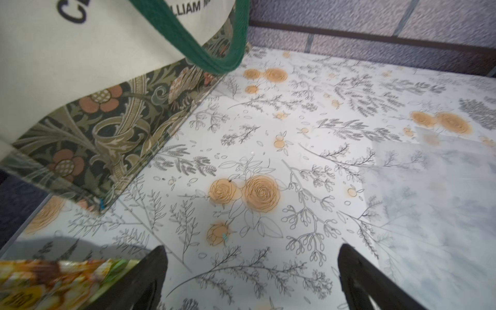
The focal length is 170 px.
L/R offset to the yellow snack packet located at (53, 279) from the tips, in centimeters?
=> Left 14.9cm.
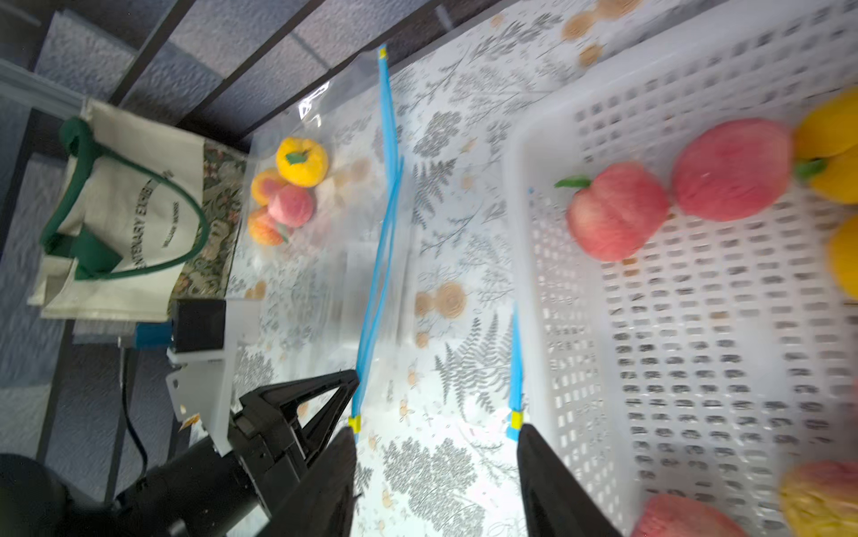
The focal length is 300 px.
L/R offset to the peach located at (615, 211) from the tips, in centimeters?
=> Right 12.7cm.
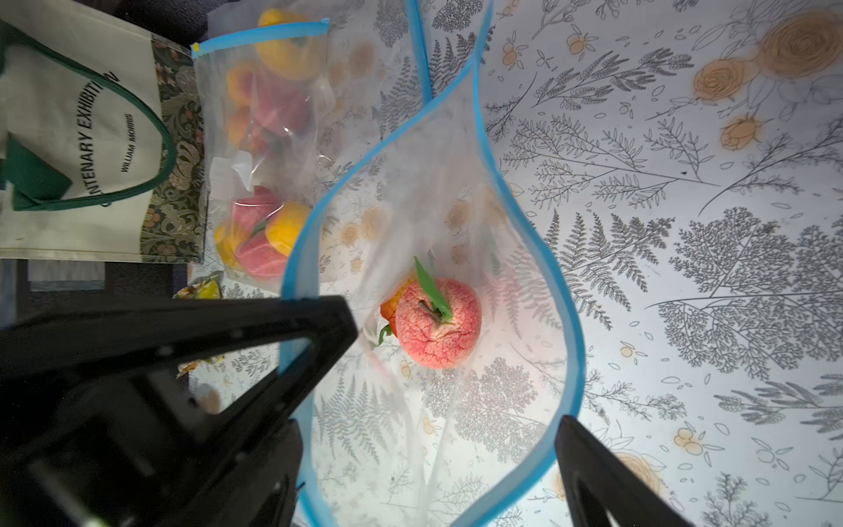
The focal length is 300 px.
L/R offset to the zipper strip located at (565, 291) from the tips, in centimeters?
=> Right 11.5cm.
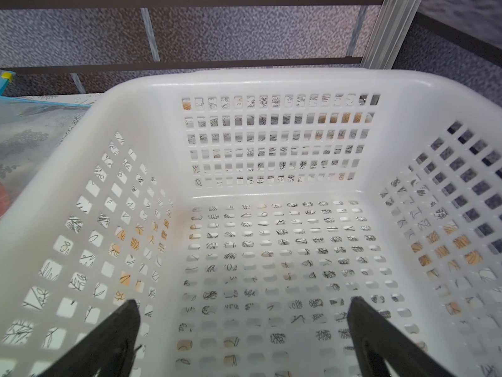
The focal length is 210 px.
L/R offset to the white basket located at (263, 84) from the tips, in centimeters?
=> Right 1.7cm.
